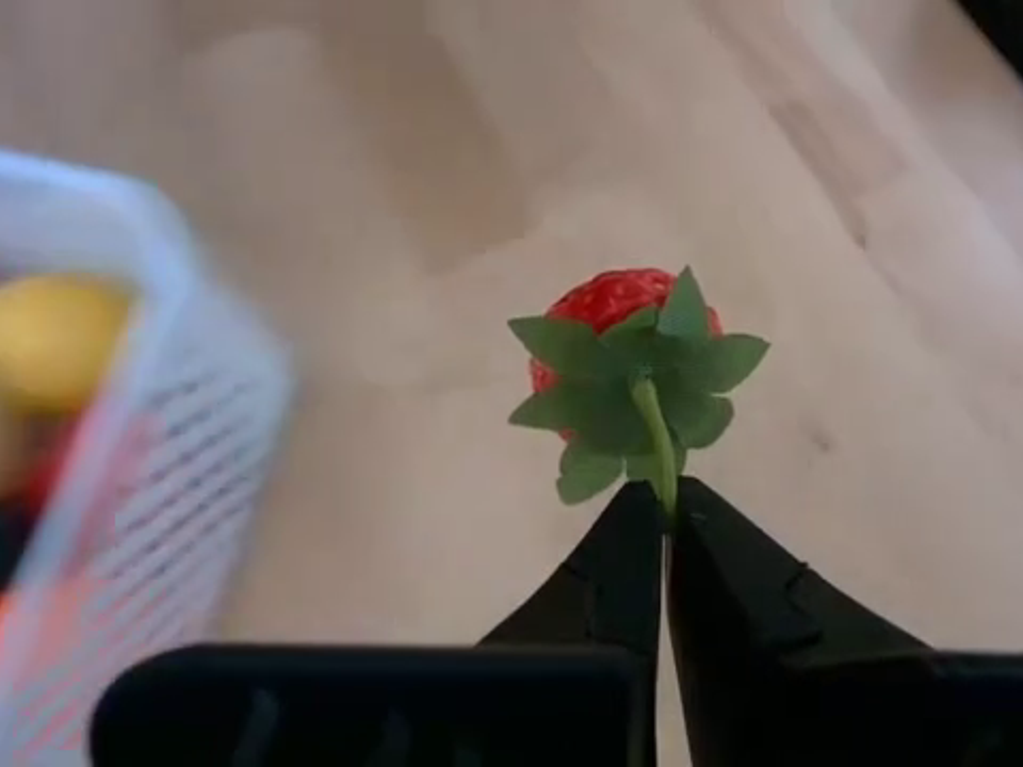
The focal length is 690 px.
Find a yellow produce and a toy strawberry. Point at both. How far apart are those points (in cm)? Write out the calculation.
Yellow produce: pixel (41, 327), depth: about 18.4 cm
Toy strawberry: pixel (638, 363), depth: about 10.6 cm
Gap in the image plane: about 15.7 cm
Depth gap = 18.4 - 10.6 = 7.8 cm
Straight-line distance = sqrt(gap in the image plane^2 + depth gap^2) = sqrt(15.7^2 + 7.8^2) = 17.5 cm
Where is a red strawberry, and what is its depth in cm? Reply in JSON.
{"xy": [619, 290], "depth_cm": 10.9}
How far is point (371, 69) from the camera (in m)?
0.26
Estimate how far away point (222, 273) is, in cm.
23.4
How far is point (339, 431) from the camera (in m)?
0.22
